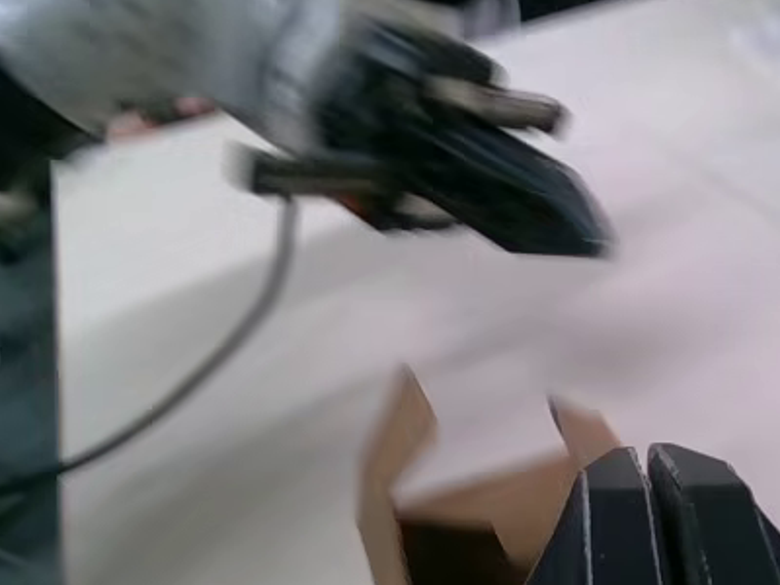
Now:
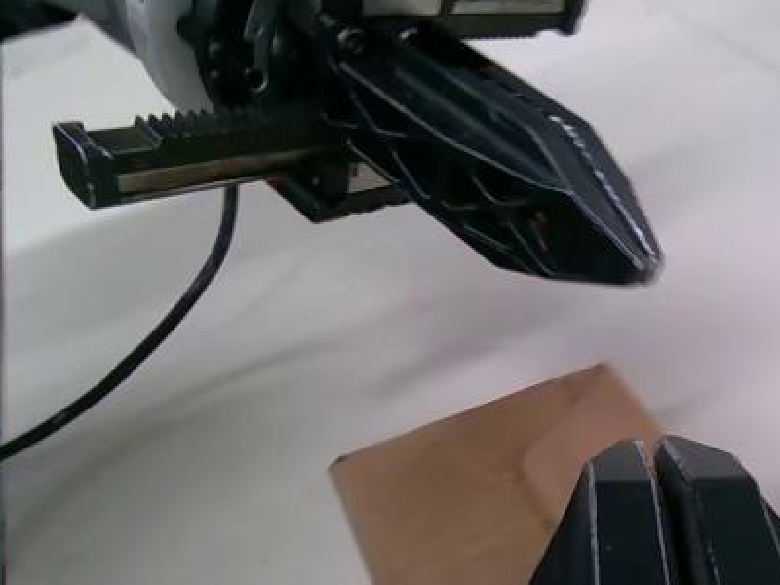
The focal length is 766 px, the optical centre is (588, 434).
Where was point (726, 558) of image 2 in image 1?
on the gripper
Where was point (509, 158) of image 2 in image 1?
moved
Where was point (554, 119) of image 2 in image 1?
moved
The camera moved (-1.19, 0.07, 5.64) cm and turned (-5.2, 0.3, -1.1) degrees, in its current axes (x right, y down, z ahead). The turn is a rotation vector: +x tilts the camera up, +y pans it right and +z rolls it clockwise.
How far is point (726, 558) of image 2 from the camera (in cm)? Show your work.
In image 1: it moves with the camera, so can't triangulate
Estimated depth ≈ 6.9 cm
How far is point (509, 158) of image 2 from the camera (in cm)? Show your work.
In image 1: it moved, so can't triangulate
Estimated depth ≈ 12.9 cm
